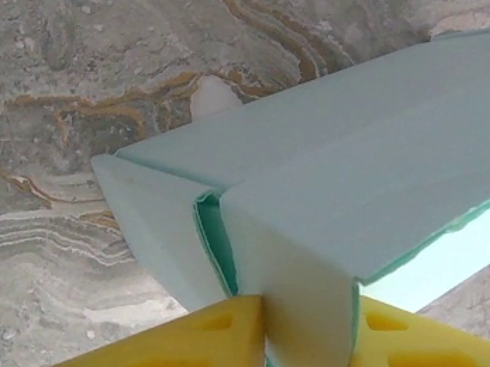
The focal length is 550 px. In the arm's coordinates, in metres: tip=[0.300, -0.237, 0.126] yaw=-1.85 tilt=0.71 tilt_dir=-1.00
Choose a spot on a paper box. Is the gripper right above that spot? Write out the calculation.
Paper box: at (438, 148)
Spot straight below the gripper: (297, 328)
Error right in the picture: about 0.030 m
Error up in the picture: about 0.030 m
Picture right, in the arm's axes = (cos(yaw), sin(yaw)) = (cos(-1.85), sin(-1.85)) = (-0.276, -0.961)
Picture up, in the arm's axes = (-sin(yaw), cos(yaw)) = (0.961, -0.276)
Move = error right * picture right + error up * picture up = 0.030 * (-0.276, -0.961) + 0.030 * (0.961, -0.276) = (0.021, -0.037) m
New position = tip + move = (0.300, -0.237) + (0.021, -0.037) = (0.321, -0.274) m
Length of the move = sqrt(0.021^2 + (-0.037)^2) = 0.043 m
Lined up (within 0.02 m)? 0.043 >= 0.02, so no
